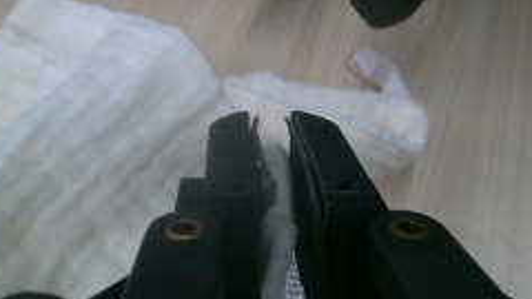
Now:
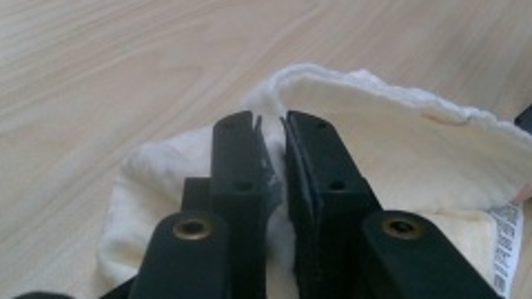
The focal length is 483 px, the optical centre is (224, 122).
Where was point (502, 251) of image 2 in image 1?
hidden
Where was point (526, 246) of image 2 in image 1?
hidden
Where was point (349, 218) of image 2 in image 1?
on the gripper
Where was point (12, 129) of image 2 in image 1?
out of view
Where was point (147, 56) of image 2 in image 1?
out of view
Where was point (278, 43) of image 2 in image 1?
out of view
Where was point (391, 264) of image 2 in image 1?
on the gripper
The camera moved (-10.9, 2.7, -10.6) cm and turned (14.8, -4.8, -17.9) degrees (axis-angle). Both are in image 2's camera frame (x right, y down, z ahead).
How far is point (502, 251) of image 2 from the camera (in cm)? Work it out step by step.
Match in image 1: hidden, so can't triangulate
Estimated depth ≈ 21.8 cm
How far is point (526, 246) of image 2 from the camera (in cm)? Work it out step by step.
Match in image 1: hidden, so can't triangulate
Estimated depth ≈ 22.7 cm
